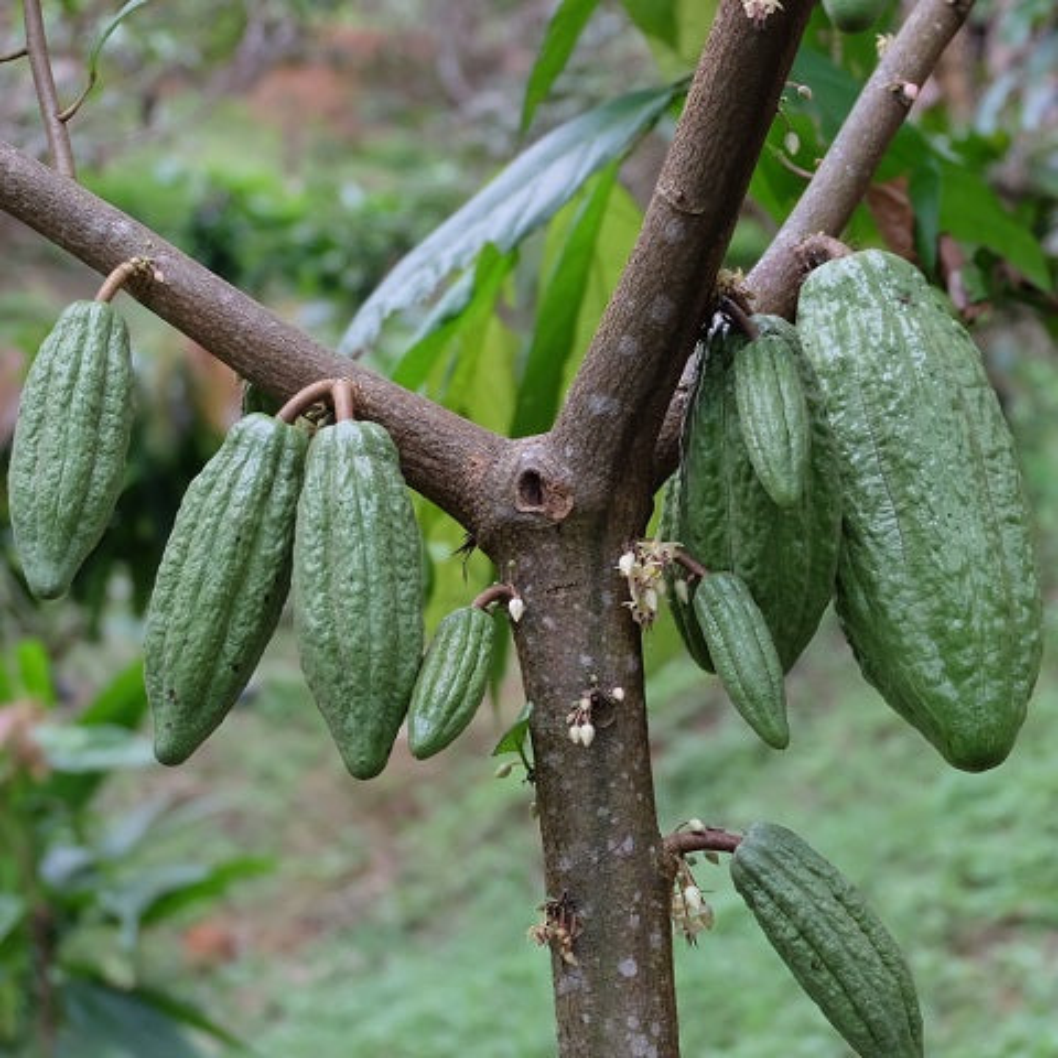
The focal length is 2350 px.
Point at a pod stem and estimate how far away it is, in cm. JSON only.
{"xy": [320, 393], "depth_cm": 80.2}
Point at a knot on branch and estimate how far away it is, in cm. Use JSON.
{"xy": [541, 488], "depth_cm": 79.9}
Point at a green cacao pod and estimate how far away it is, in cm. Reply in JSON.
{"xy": [926, 508], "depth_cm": 79.8}
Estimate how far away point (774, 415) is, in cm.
77.5
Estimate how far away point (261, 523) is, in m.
0.788
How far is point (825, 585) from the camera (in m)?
0.809
